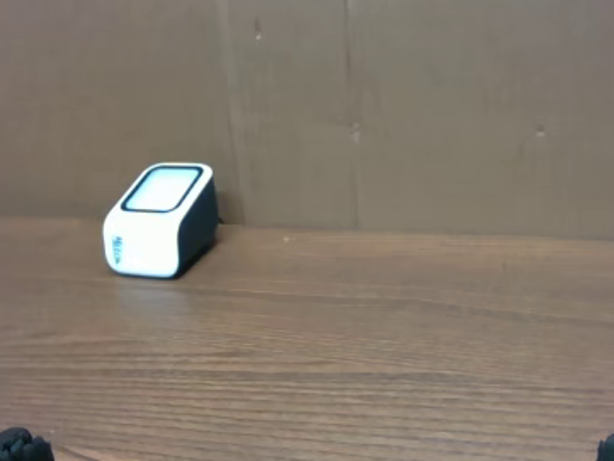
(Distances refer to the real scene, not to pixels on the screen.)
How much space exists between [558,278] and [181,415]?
358mm

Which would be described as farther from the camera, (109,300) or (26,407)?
(109,300)

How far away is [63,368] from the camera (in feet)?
1.46

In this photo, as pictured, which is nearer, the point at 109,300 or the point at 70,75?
the point at 109,300

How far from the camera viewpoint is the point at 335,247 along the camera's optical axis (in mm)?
616

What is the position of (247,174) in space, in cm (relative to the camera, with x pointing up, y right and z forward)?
(6.7, -7.1, 67.6)

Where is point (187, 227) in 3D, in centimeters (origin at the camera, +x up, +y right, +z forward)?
(0.3, -12.2, 57.7)

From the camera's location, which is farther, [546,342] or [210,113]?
[210,113]

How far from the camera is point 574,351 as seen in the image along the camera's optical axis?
40.4 cm

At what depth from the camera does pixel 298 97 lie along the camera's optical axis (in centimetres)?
61.9

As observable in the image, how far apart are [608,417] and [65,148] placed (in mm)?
698

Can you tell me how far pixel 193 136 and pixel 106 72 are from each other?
13.1cm

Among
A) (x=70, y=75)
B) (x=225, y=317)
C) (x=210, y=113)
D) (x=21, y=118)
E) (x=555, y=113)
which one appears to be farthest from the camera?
(x=21, y=118)

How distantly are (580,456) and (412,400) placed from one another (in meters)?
0.11

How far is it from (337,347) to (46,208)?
0.55 meters

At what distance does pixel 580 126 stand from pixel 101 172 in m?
0.58

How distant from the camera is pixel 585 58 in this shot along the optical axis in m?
0.52

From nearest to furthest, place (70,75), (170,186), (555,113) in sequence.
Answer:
(555,113) < (170,186) < (70,75)

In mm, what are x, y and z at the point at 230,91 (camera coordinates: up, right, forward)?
(158, -86, 643)

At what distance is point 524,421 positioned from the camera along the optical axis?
0.34 meters

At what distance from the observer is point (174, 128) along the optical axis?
0.69 m

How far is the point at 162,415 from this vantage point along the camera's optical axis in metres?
0.38

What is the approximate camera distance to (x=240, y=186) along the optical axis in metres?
0.69
